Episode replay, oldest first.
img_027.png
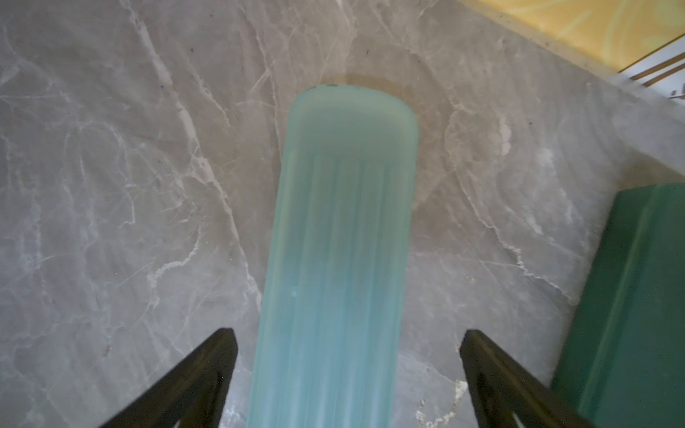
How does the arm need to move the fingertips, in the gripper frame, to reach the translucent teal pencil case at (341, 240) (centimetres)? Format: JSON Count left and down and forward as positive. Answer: {"left_cm": 0.2, "down_cm": -0.5, "forward_cm": 6.0}
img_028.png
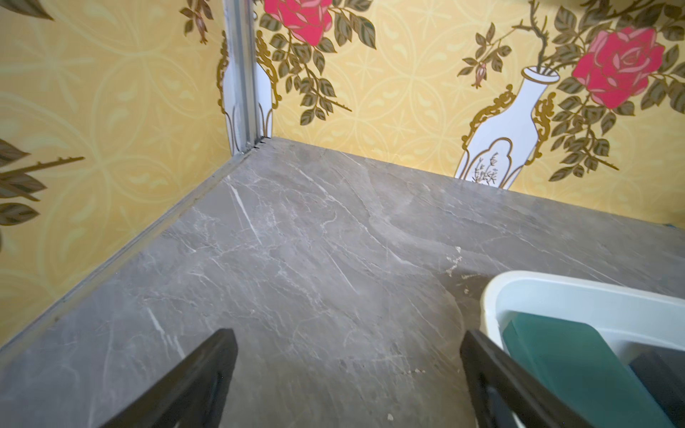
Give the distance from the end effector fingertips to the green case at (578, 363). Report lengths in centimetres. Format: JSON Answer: {"estimate_cm": 19.6}
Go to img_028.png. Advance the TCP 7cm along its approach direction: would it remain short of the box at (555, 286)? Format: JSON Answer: {"estimate": true}
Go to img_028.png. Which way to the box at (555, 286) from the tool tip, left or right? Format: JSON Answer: {"estimate": "right"}
